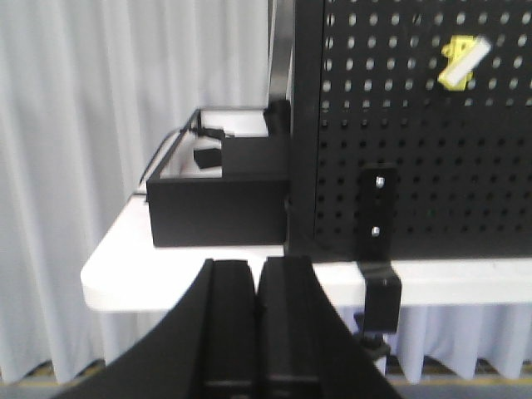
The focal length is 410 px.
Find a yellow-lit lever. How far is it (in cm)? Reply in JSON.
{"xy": [464, 51], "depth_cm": 30.0}
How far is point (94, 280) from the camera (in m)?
0.353
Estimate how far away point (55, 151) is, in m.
1.097
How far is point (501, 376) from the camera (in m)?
1.314
